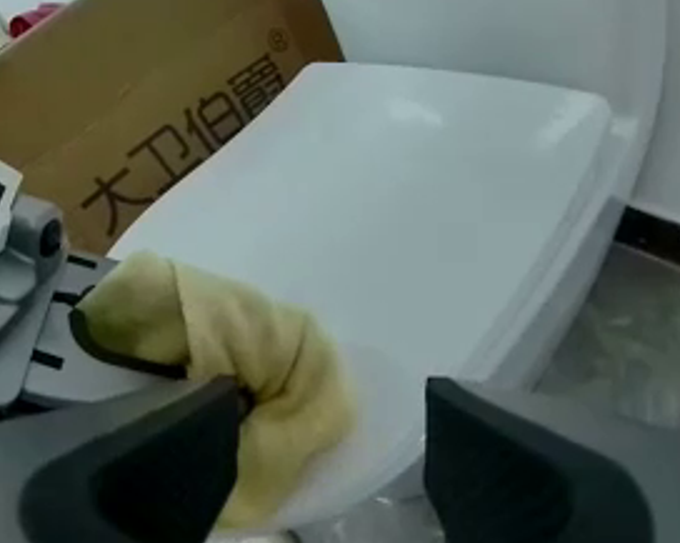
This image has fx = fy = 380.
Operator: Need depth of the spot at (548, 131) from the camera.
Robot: around 22.1 cm
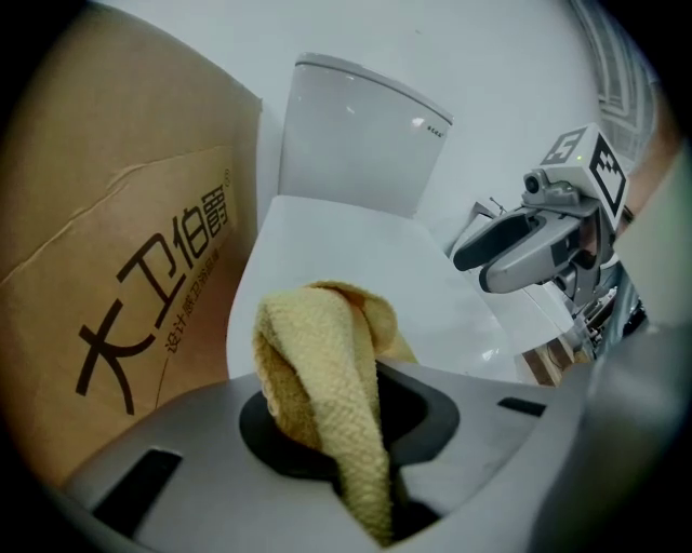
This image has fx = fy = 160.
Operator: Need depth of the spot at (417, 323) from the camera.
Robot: around 17.7 cm
